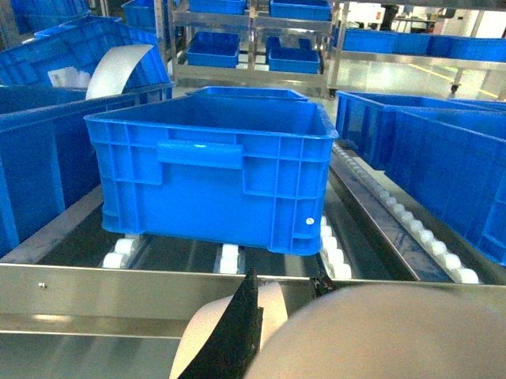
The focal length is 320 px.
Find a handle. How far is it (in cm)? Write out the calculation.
Pixel: (204, 154)
Endpoints: (158, 150), (242, 157)
Size in pixels = √((242 − 158)² + (157 − 150)²) = 84 px
True size ≈ 10.1 cm
Distance from the camera = focal length × true size / size in pixels = 320 × 10.1 / 84 = 38.5 cm
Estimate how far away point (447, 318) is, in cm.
7.0
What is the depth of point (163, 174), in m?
0.399
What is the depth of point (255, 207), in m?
0.402
